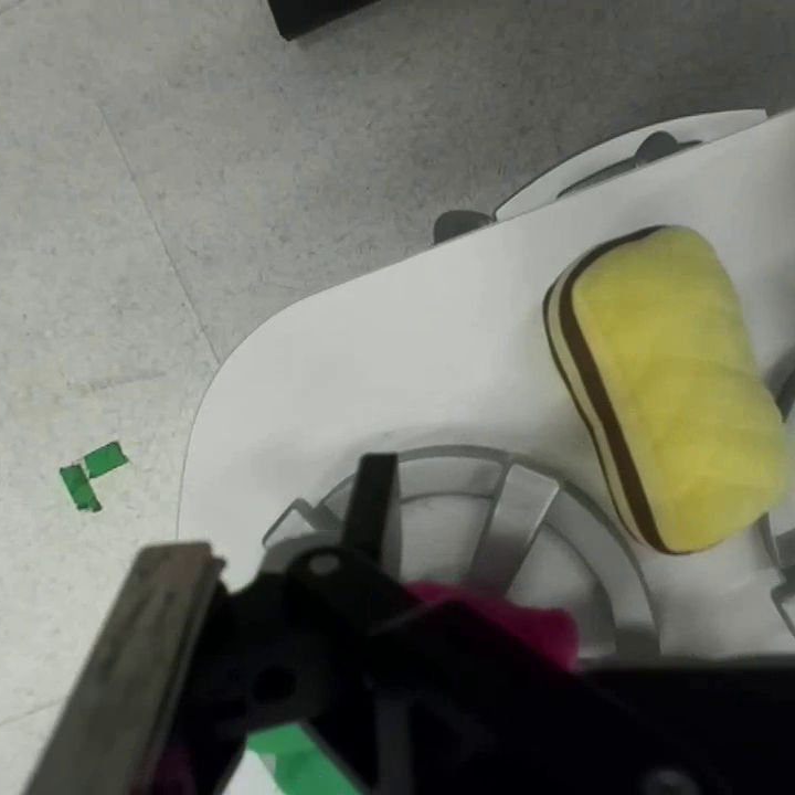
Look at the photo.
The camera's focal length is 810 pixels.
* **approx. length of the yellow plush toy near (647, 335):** 84 mm
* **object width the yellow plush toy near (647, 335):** 48 mm
